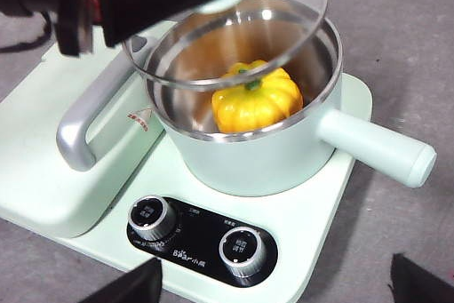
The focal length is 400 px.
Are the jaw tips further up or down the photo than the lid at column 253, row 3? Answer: down
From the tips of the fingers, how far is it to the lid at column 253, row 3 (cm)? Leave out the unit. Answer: 28.5
